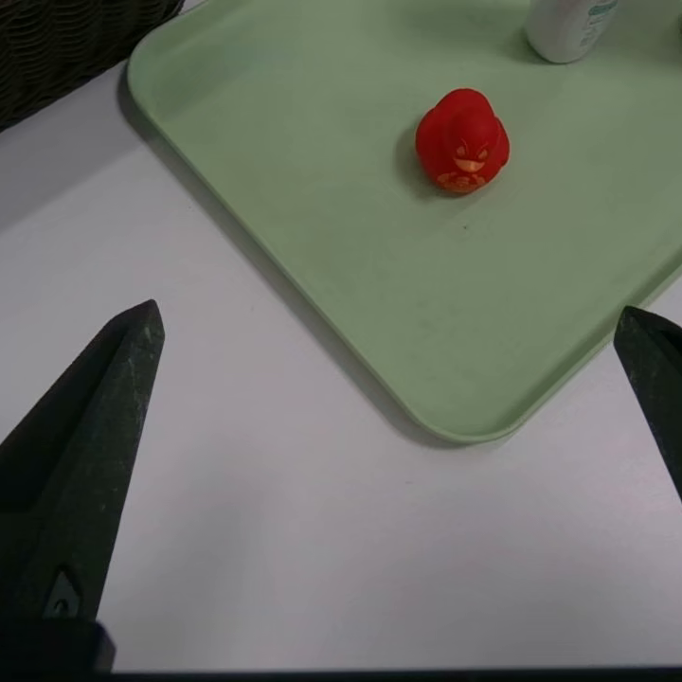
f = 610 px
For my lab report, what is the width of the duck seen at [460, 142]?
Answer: roughly 0.042 m
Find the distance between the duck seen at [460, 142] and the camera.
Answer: The depth is 0.281 m.
